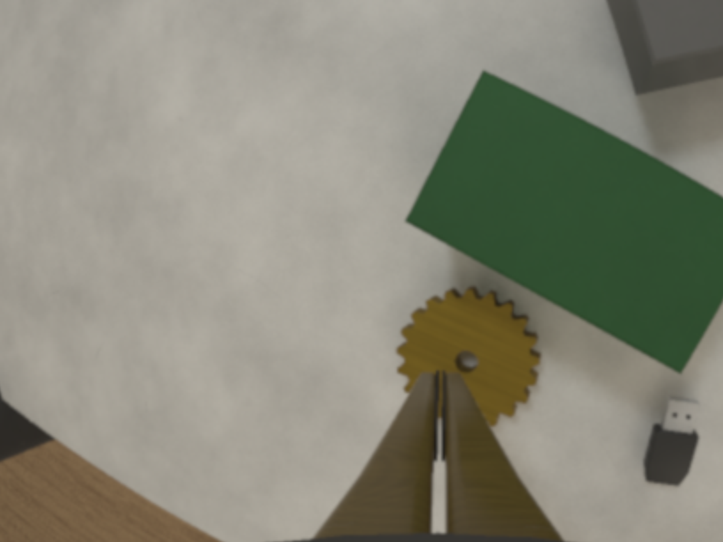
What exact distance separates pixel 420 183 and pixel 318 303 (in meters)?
0.06

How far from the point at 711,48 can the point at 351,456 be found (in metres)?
0.20

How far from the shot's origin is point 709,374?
0.595ft

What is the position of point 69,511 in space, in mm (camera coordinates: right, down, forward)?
(-749, 603, 1251)

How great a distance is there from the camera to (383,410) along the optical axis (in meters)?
0.23

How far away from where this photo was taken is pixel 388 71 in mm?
213

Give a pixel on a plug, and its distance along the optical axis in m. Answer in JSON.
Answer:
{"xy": [672, 443], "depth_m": 0.180}

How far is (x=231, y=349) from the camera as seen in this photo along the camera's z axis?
249 mm

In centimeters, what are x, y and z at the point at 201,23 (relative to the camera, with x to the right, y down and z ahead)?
(-7.6, -11.2, 24.2)

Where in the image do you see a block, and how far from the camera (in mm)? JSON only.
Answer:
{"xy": [585, 220], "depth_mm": 140}

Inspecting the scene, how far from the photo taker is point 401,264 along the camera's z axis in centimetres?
21.8

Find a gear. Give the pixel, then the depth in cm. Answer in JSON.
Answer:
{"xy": [479, 335], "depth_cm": 20.1}

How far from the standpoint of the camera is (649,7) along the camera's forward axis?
0.14 meters

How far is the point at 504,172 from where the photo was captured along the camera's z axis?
0.15m

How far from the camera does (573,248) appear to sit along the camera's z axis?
0.14 m
